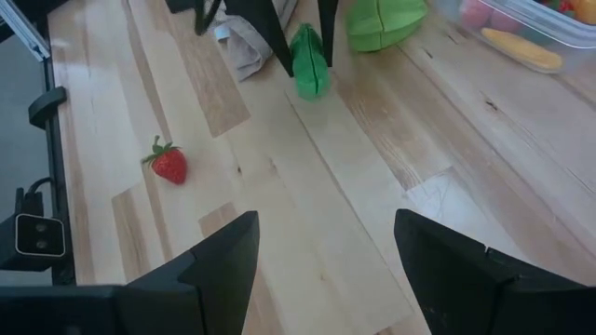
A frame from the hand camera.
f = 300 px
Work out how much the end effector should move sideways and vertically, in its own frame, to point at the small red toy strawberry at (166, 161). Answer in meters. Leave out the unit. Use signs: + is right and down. (-0.140, 0.040)
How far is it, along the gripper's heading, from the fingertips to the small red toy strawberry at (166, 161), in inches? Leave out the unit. 7.1
